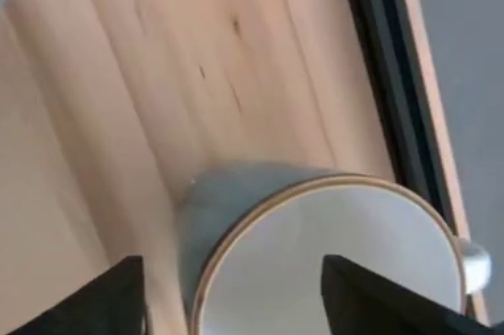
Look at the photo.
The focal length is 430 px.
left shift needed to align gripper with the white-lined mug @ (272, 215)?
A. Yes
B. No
B
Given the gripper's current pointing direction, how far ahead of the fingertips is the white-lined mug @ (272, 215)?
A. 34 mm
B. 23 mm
A
